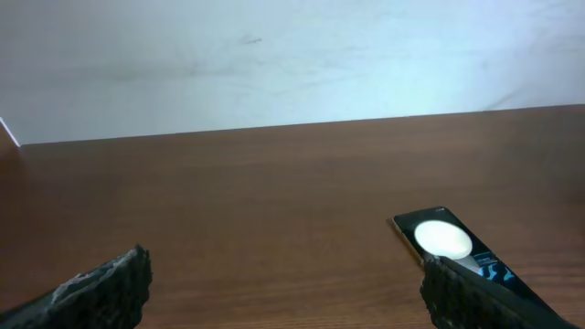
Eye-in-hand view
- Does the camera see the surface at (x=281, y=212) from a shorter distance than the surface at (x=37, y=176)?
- yep
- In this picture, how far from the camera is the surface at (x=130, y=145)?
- 59.6 centimeters.
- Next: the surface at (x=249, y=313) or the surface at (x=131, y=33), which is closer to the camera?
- Pretty sure it's the surface at (x=249, y=313).
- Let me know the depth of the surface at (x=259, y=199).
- I'd say 41.1 centimeters.
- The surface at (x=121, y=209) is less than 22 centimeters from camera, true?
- nope
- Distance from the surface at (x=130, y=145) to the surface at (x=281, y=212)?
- I'd say 39.2 centimeters.
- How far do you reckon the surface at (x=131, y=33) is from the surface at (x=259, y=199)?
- I get 41.3 centimeters.
